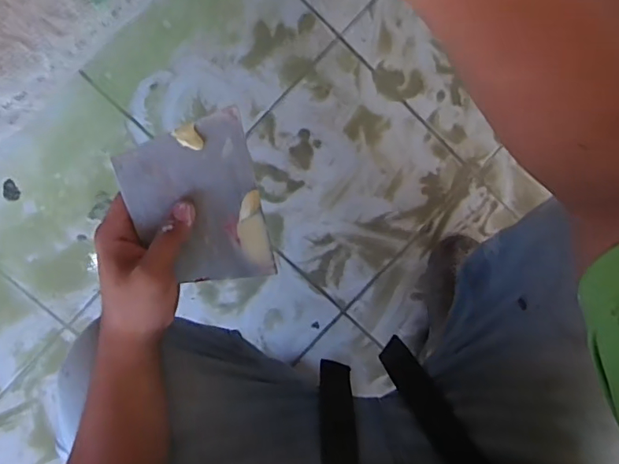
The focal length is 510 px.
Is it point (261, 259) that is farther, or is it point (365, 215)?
point (365, 215)

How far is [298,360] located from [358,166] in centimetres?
32.4

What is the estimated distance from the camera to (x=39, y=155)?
742 millimetres

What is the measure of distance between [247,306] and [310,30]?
1.419 ft

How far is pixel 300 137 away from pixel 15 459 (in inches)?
26.66

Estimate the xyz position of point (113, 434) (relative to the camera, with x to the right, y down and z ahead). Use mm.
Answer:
(-150, 155, 399)

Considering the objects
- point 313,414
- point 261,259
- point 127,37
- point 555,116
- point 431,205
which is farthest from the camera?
point 431,205

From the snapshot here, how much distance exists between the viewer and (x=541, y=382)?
0.411 m

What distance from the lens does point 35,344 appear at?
78.9 cm

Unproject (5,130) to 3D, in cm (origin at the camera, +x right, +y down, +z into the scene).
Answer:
(-23.7, -8.0, 39.8)

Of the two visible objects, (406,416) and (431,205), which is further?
(431,205)

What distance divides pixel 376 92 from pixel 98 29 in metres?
0.481

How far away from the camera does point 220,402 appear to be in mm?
478

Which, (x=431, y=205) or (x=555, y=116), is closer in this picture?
(x=555, y=116)

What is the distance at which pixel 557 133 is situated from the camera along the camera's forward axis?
24.1 centimetres

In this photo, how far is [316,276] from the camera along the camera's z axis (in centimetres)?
81.2

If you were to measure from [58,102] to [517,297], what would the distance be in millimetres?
651

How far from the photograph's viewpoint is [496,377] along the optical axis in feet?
1.413

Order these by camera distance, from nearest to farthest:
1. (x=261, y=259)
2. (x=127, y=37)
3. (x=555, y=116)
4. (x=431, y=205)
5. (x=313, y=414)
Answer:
(x=555, y=116) < (x=261, y=259) < (x=313, y=414) < (x=127, y=37) < (x=431, y=205)

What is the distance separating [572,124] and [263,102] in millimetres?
582

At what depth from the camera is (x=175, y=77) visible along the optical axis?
0.752 m

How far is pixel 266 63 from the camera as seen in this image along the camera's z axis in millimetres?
756

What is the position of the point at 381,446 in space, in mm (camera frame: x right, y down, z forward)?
(63, 187, 454)
